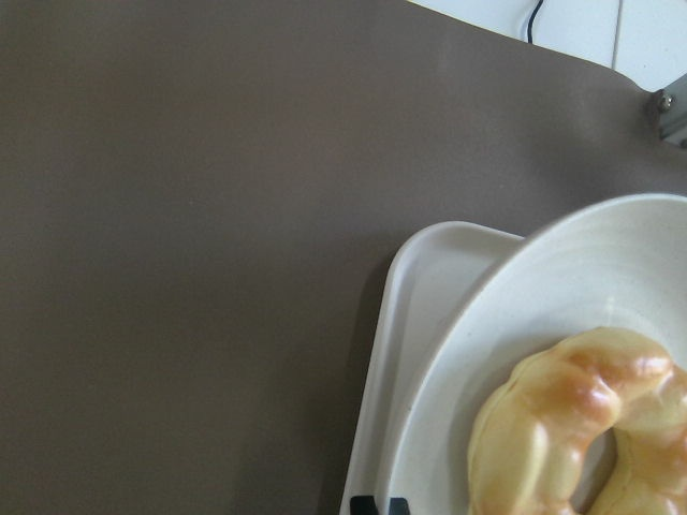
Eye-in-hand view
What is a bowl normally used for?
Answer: It is used for holding or serving food.
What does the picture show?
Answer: A shiny, golden-brown ring that looks like a donut sits in a white bowl, with a white tray beneath it on a brown surface.
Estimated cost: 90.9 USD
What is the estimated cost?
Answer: 90.9 USD
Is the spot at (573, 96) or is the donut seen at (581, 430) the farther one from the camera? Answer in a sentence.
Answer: The spot at (573, 96) is the farther one.
